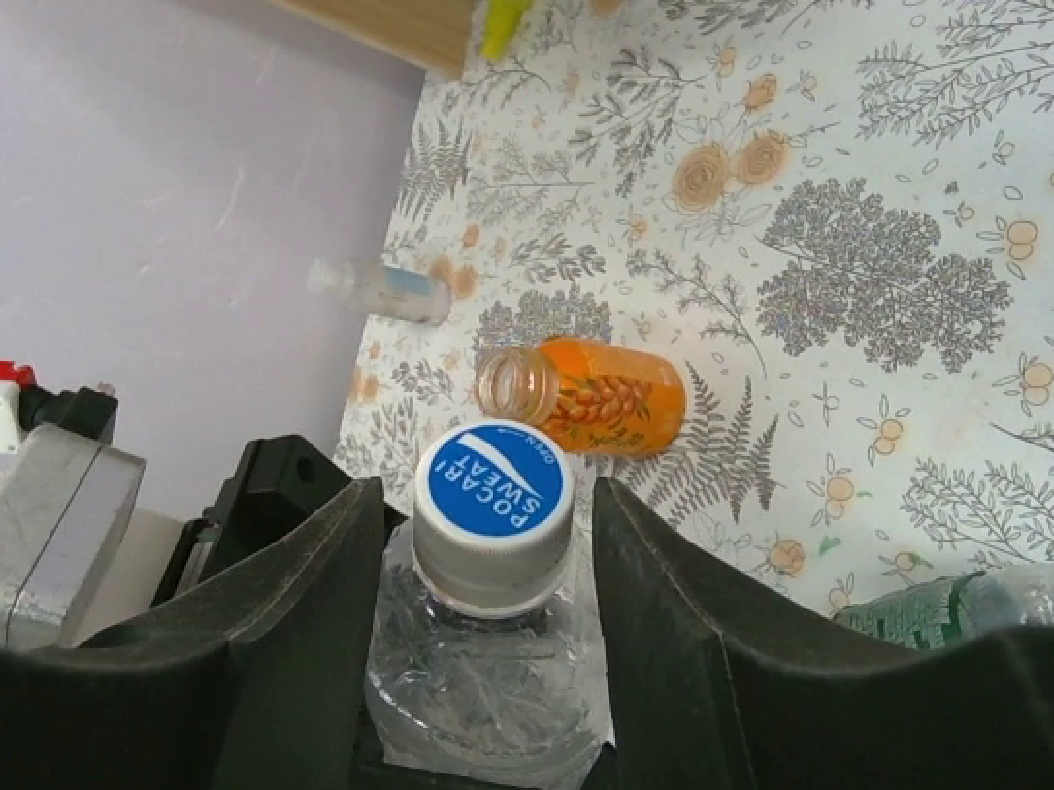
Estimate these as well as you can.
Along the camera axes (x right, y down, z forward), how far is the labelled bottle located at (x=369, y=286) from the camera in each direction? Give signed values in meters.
(-0.098, -0.091, 0.606)
